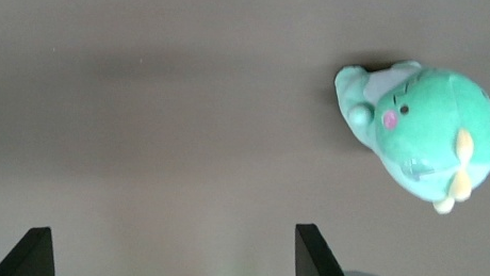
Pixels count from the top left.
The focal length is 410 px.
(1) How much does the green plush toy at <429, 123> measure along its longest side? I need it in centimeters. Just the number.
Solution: 14.5
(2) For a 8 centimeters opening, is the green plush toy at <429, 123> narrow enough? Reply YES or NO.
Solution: NO
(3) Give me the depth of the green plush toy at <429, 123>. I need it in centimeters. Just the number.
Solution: 34.8
